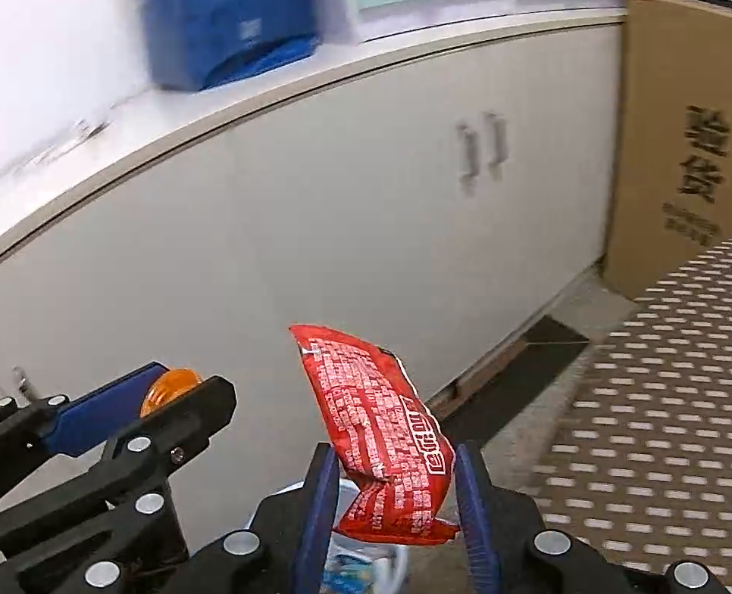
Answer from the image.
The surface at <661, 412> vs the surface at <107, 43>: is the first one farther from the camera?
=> no
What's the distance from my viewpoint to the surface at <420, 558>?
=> 30.5 inches
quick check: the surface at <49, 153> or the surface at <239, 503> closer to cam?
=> the surface at <49, 153>
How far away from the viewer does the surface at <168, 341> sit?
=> 21.3 inches
